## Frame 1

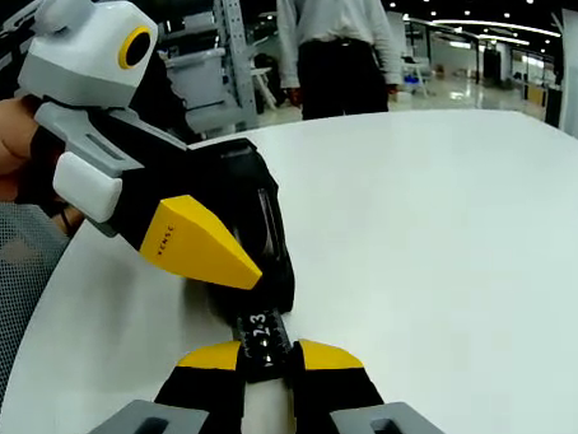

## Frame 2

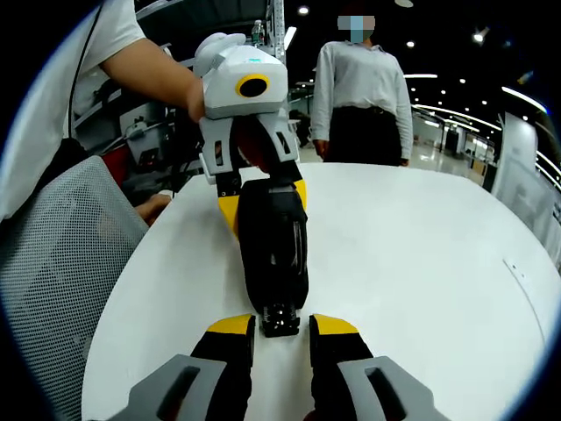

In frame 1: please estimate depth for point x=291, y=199 Approx. 28.7 cm
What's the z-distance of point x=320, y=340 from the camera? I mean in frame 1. Approx. 14.5 cm
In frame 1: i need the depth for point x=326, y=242 Approx. 22.0 cm
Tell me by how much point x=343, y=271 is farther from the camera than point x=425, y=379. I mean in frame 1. Approx. 7.9 cm
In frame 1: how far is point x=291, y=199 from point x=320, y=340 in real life Approx. 16.9 cm
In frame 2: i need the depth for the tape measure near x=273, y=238 Approx. 12.9 cm
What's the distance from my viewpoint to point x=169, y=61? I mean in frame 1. Approx. 102.0 cm
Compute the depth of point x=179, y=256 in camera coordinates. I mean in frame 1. Approx. 11.0 cm
